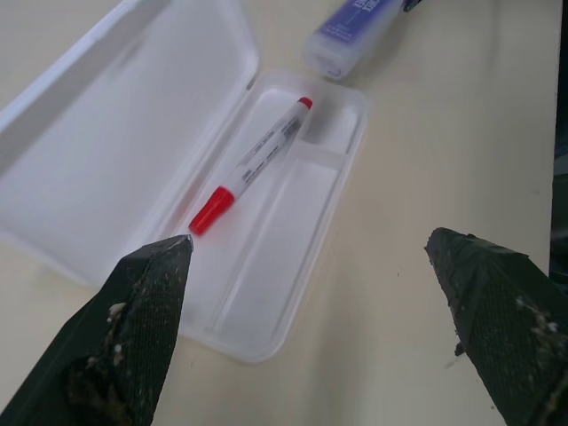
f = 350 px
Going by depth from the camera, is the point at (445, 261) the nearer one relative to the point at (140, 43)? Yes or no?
yes
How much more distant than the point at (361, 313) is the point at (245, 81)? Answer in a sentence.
Behind the point at (361, 313), at a greater camera distance, sits the point at (245, 81), by 0.084 meters.
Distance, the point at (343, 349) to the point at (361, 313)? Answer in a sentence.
Measured in 3D, the distance from the point at (343, 349) to the point at (361, 313) is 0.022 meters.
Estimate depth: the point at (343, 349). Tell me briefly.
The point at (343, 349) sits 0.186 meters from the camera.
